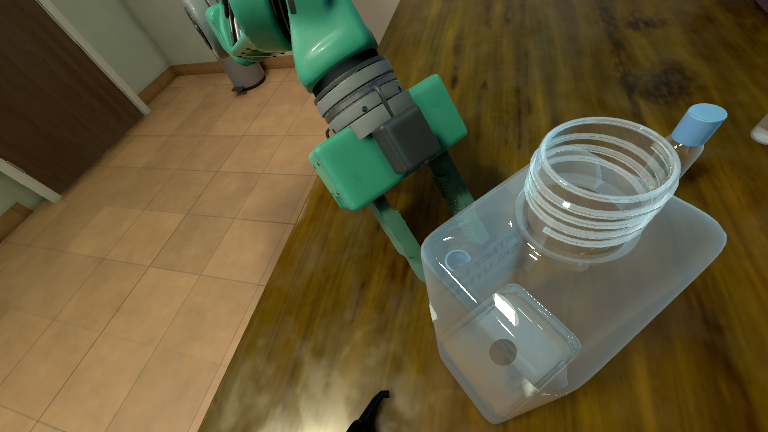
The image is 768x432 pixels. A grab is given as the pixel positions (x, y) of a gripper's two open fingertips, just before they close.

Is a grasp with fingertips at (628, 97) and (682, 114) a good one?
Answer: No

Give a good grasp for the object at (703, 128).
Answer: [[653, 133], [717, 154]]

